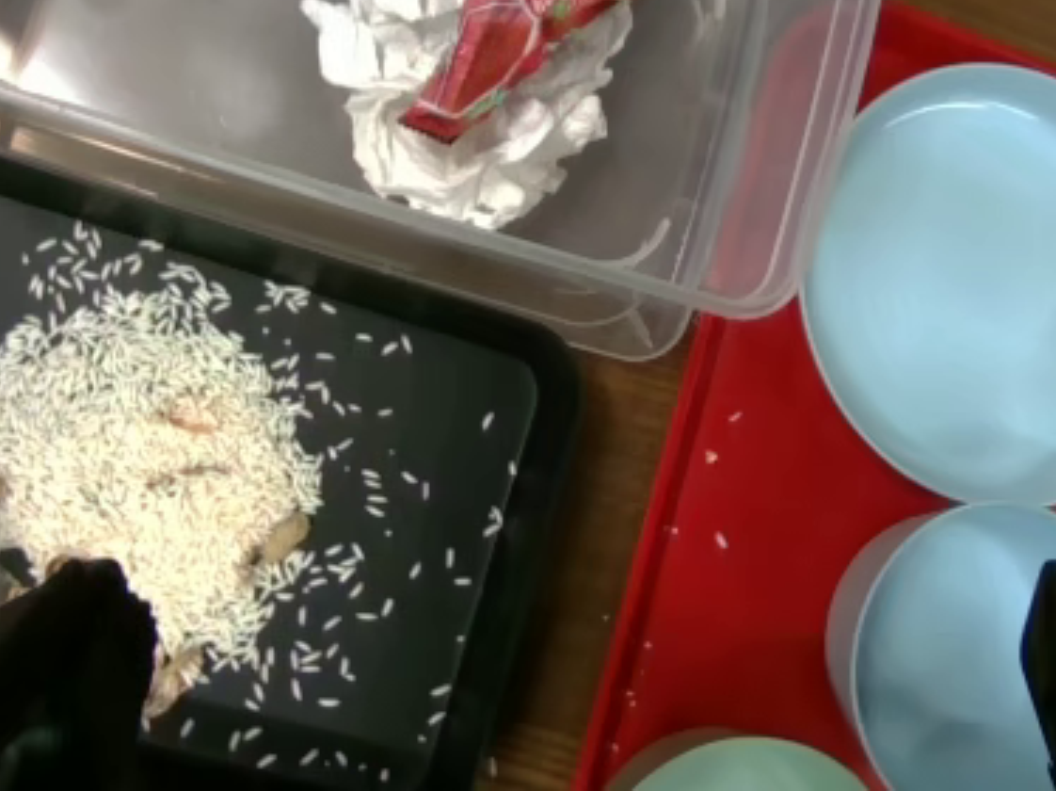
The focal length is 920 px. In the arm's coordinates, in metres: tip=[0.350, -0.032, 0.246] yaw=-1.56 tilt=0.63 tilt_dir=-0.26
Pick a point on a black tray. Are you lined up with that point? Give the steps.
Black tray: at (504, 538)
Spot straight below the gripper: (457, 475)
Gap right in the picture ≈ 0.018 m
Gap up in the picture ≈ -0.023 m
Picture right, in the arm's axes = (cos(yaw), sin(yaw)) = (cos(-1.56), sin(-1.56)) = (0.011, -1.000)
Picture up, in the arm's axes = (-sin(yaw), cos(yaw)) = (1.000, 0.011)
Move = gap right * picture right + gap up * picture up = 0.018 * (0.011, -1.000) + (-0.023) * (1.000, 0.011) = (-0.023, -0.018) m
New position = tip + move = (0.350, -0.032) + (-0.023, -0.018) = (0.327, -0.050) m
Distance to move = sqrt((-0.023)^2 + (-0.018)^2) = 0.029 m
Lined up (within 0.02 m)? 0.029 >= 0.02, so no
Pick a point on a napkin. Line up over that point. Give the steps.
Napkin: at (388, 43)
Spot straight below the gripper: (457, 475)
Gap right in the picture ≈ -0.029 m
Gap up in the picture ≈ 0.147 m
Picture right, in the arm's axes = (cos(yaw), sin(yaw)) = (cos(-1.56), sin(-1.56)) = (0.011, -1.000)
Picture up, in the arm's axes = (-sin(yaw), cos(yaw)) = (1.000, 0.011)
Move = gap right * picture right + gap up * picture up = -0.029 * (0.011, -1.000) + 0.147 * (1.000, 0.011) = (0.147, 0.031) m
New position = tip + move = (0.350, -0.032) + (0.147, 0.031) = (0.497, -0.001) m
Distance to move = sqrt(0.147^2 + 0.031^2) = 0.150 m
Lined up to begin with (within 0.02 m)? 0.150 >= 0.02, so no
